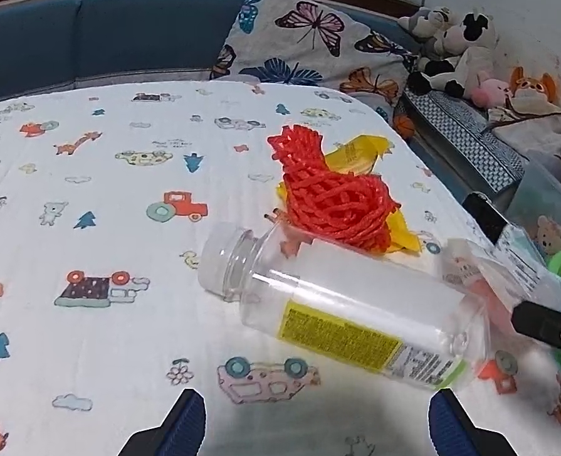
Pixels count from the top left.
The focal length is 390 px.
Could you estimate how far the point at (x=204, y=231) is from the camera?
Looks like 265 millimetres.
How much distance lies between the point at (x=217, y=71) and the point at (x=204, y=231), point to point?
Just about 945 millimetres.
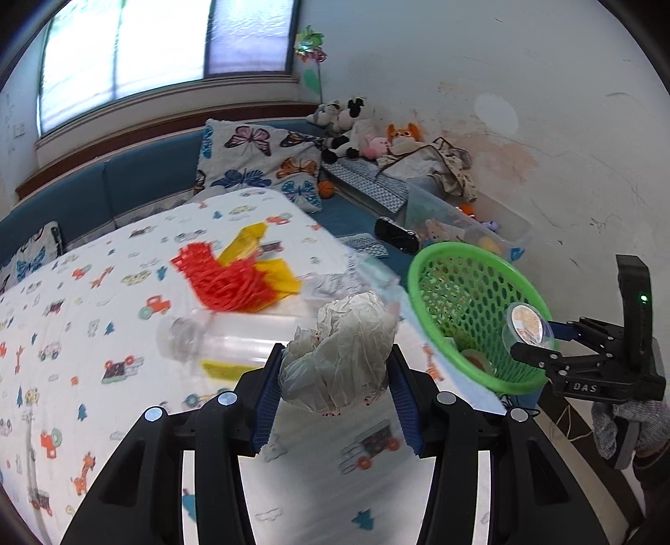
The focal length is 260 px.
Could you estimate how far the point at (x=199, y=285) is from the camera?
Looks like 203 millimetres.
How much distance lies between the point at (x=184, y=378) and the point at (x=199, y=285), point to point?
Just about 89 millimetres.
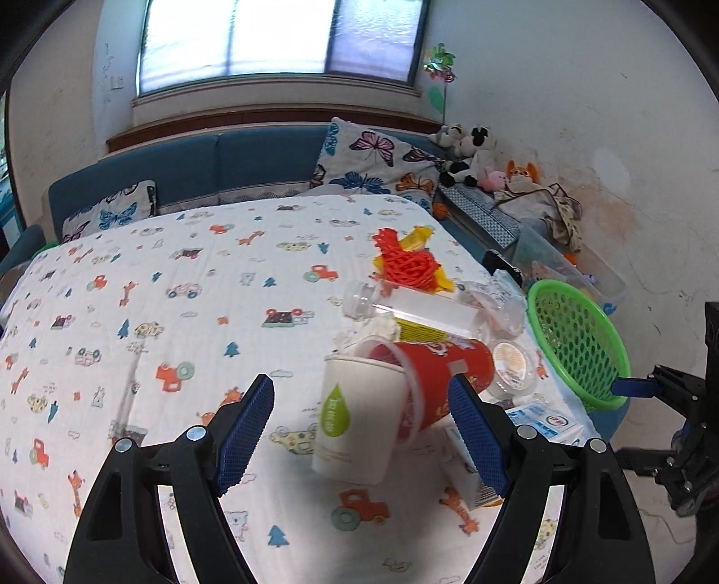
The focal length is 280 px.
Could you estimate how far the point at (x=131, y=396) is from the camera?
Looks like 197 millimetres.
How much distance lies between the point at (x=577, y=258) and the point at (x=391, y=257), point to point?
Just about 1010 millimetres.
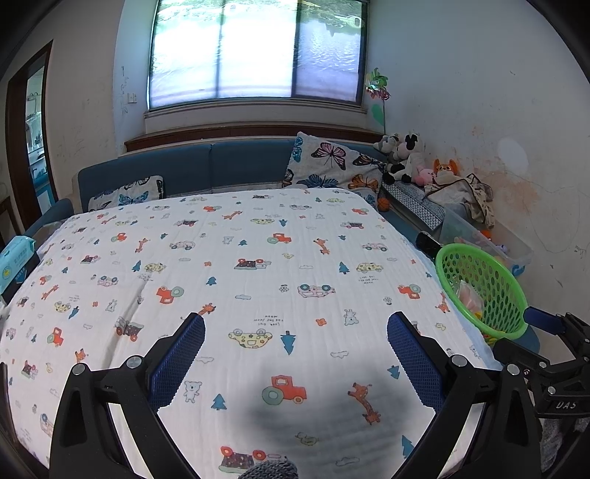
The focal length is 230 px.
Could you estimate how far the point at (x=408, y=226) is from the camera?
Looks like 1161 millimetres.
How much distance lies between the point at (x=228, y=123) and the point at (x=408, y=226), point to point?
Just about 1511 millimetres.
